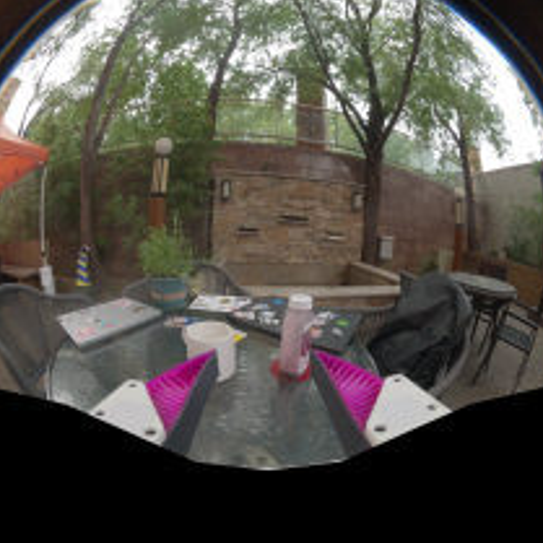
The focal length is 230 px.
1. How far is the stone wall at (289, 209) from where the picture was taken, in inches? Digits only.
138.6
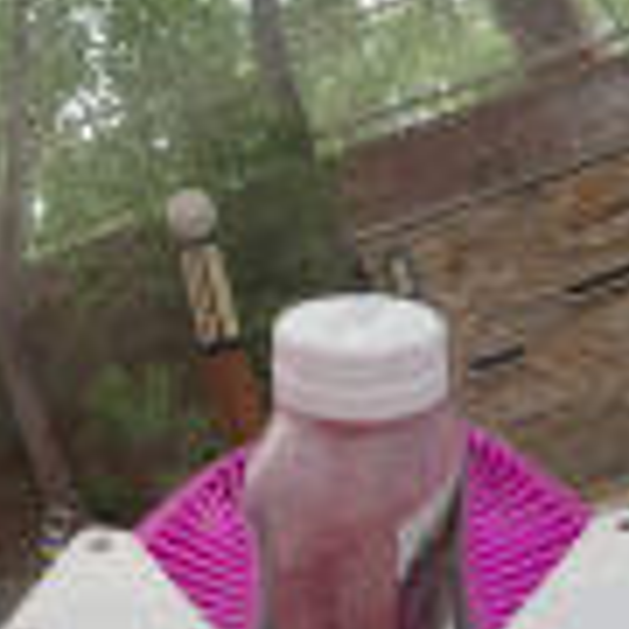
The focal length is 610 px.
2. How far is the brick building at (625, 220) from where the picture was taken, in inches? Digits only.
122.9
